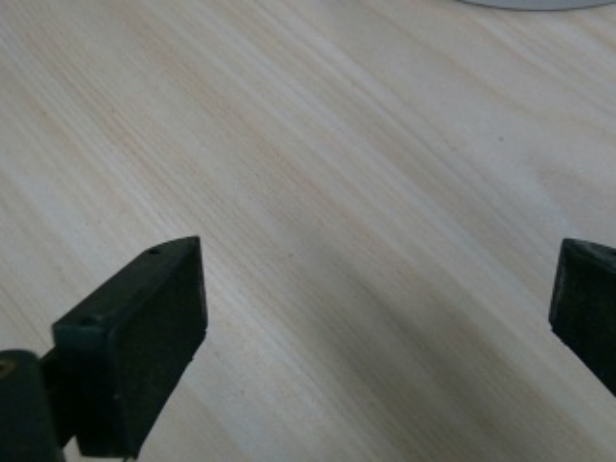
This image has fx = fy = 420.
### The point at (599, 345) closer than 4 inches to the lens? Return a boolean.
True

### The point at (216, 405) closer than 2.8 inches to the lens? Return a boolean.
False

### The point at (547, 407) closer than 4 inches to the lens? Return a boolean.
False

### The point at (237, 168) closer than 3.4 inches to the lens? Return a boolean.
False

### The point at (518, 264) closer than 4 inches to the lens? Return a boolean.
False

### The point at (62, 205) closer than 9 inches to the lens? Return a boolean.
True

